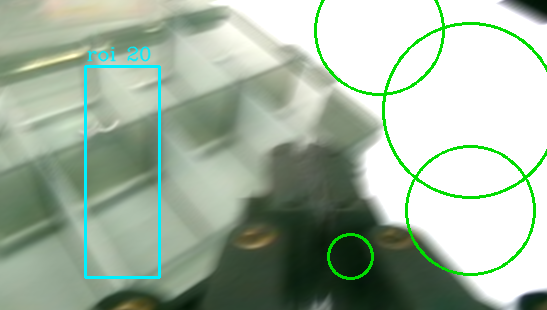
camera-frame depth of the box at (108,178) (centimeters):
17.9
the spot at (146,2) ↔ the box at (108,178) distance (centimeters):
17.2
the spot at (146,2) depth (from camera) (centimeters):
29.5
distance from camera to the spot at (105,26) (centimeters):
26.8
